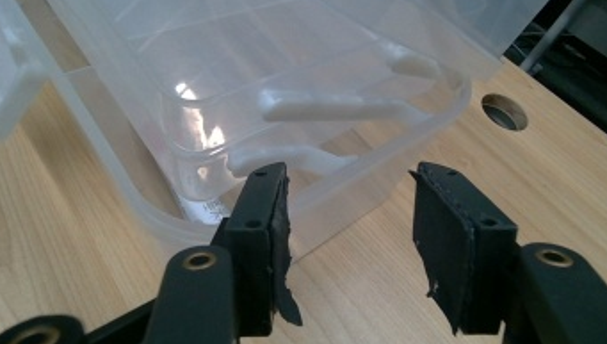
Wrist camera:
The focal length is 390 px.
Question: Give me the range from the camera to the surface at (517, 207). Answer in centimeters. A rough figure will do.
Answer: 30 cm

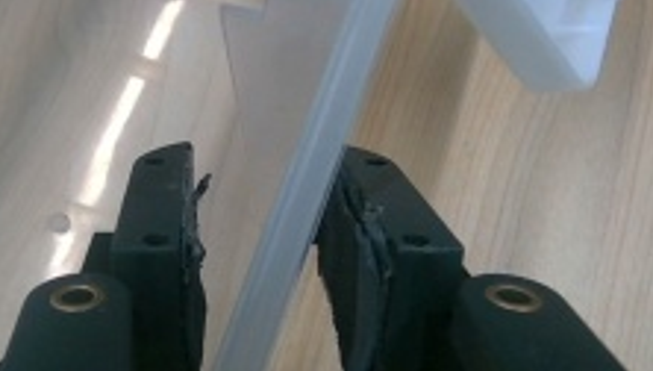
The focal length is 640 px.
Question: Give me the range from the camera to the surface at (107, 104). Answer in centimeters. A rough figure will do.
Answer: 19 cm

